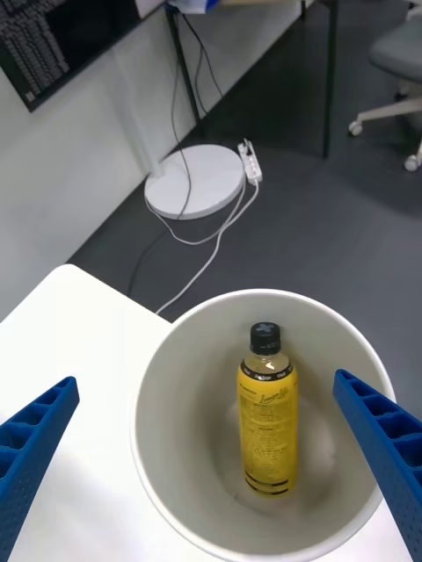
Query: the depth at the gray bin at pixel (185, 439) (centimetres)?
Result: It's roughly 37.0cm from the lens.
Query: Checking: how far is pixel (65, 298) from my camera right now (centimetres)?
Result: That's 68.3cm.
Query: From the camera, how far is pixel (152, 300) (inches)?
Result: 59.0in, roughly.
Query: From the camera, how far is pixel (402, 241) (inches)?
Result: It's about 55.1in away.
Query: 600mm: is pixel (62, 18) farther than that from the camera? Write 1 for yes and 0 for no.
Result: 1
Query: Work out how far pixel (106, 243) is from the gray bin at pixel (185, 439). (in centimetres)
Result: Around 153.5cm, point to point.
